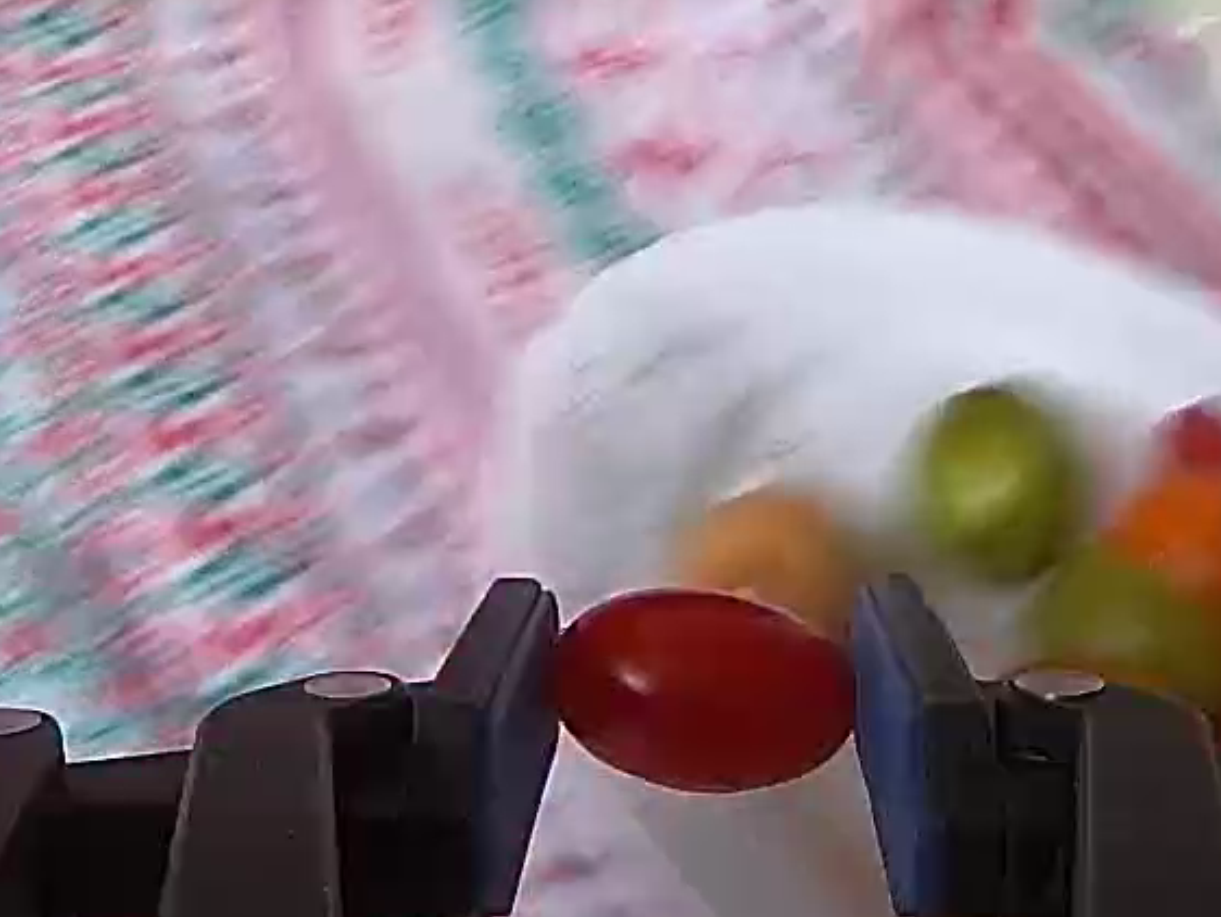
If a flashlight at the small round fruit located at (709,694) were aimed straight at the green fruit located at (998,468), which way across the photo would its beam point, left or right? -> right
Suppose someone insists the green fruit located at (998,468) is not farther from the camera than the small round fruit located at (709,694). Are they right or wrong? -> wrong
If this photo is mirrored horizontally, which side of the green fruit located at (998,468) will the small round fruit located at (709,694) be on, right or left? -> right
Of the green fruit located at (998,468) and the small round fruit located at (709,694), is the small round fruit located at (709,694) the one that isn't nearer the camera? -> no
